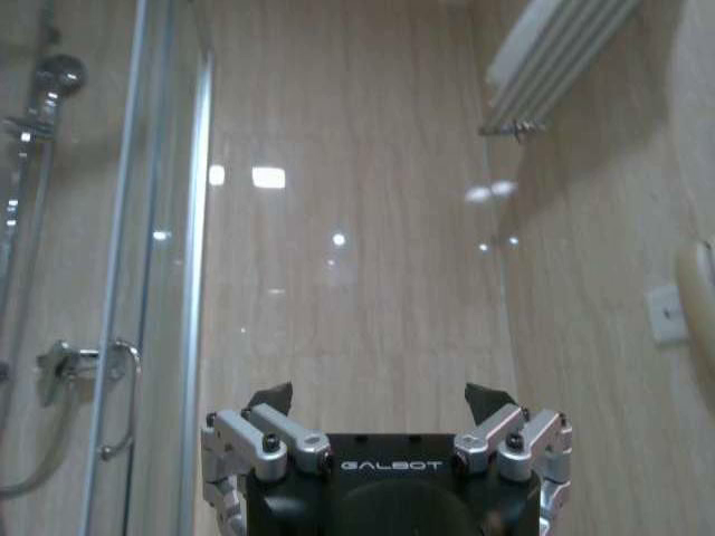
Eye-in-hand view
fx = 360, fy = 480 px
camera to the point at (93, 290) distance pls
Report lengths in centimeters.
around 91.4 cm
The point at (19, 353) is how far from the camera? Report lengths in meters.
around 0.850 m
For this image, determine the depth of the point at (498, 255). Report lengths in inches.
around 45.7 in
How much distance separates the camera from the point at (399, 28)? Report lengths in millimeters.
around 1290 mm
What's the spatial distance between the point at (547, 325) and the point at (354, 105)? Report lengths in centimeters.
around 77.0 cm
